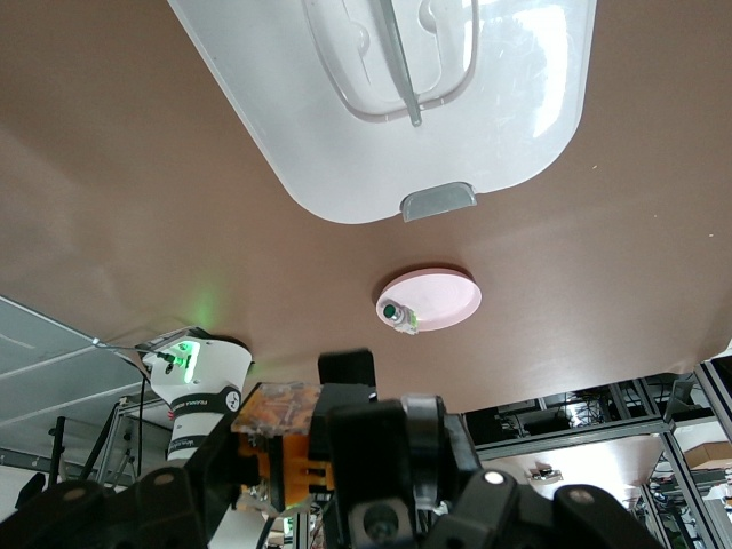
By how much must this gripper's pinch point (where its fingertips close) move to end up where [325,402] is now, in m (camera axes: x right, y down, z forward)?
(-0.004, -0.023, -0.021)

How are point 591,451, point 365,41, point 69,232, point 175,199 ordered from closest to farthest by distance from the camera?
point 365,41 → point 175,199 → point 69,232 → point 591,451

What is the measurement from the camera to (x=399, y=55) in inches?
10.84

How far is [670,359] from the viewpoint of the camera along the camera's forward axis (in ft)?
3.525

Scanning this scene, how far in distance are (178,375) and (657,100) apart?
84.9 cm

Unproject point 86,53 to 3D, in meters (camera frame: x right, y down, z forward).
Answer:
(-0.267, -0.213, 0.413)

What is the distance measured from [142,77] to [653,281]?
2.746ft

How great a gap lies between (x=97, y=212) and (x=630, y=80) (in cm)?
65.2

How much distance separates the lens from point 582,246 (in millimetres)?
692

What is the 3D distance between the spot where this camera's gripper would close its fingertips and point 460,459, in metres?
0.054

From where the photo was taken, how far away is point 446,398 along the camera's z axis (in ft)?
3.924

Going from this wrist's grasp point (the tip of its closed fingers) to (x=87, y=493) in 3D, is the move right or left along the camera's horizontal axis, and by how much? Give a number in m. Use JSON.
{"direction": "left", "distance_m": 0.056}

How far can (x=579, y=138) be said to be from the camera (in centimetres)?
52.3

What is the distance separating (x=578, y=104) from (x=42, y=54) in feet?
1.554

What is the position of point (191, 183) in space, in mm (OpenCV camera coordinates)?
(-220, -118, 545)

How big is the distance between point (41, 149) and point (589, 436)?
1835 mm

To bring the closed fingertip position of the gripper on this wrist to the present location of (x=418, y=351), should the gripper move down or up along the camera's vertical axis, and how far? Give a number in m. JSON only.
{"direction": "down", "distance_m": 0.094}

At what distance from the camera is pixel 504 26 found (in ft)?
0.881

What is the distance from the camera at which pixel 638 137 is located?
52.6 cm

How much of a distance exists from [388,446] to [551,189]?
543mm

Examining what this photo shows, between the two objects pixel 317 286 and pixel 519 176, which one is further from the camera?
pixel 317 286

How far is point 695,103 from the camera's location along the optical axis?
19.38 inches

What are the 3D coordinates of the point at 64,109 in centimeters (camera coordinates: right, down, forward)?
(-31.7, -17.7, 45.7)

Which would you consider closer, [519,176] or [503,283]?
[519,176]

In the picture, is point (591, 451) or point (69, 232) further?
point (591, 451)

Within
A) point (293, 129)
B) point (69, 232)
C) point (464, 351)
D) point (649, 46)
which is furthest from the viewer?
point (464, 351)

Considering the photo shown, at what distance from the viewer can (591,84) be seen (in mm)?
466
